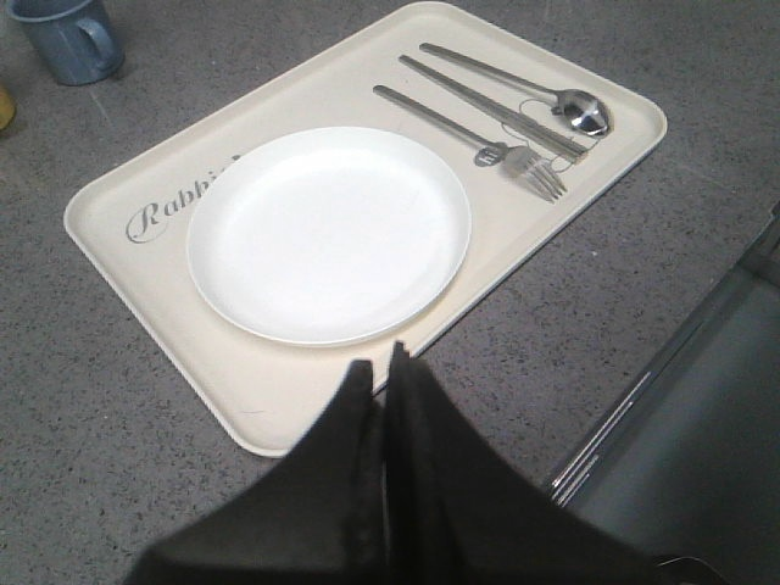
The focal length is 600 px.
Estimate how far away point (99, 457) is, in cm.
32.2
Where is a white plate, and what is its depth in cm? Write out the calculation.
Pixel: (332, 234)
Endpoints: (188, 235), (468, 235)
Apparent size = 468 - 188 = 280 px
Actual size ≈ 18.2 cm
Depth = focal length * actual size / apparent size = 600 * 18.2 / 280 = 39.0 cm
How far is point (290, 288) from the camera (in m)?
0.378
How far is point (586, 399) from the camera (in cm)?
32.3
